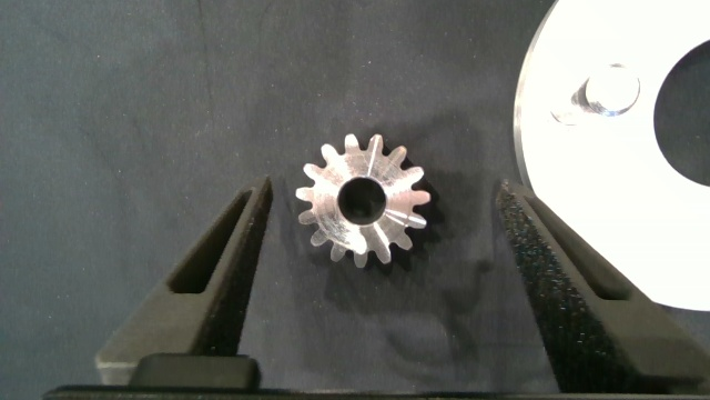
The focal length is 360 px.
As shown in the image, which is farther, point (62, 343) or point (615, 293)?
point (62, 343)

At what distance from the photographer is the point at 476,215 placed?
136mm

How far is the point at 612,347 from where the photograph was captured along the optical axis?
0.07 meters

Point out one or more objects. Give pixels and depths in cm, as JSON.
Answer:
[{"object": "white disc", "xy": [555, 145], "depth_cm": 12.5}, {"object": "loose gear", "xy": [363, 200], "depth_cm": 13.0}]

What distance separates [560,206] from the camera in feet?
0.42

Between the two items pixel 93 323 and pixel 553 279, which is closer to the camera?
pixel 553 279

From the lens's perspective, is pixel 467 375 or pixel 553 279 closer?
pixel 553 279

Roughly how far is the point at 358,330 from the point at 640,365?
9.9cm

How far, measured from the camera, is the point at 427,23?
12.8 cm

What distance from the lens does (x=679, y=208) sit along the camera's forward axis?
0.12m

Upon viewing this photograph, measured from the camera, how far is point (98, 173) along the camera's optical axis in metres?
0.14

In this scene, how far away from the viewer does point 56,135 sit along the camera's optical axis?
0.463ft

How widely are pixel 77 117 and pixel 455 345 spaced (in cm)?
17.5

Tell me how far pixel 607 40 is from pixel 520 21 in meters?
0.03

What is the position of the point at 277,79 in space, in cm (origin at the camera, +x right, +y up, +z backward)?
(-2.9, 4.5, -13.3)

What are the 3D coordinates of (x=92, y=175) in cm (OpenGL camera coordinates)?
(-10.4, 1.0, -14.2)

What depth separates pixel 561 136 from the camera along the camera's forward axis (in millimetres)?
125

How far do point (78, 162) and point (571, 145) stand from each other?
18.7 centimetres
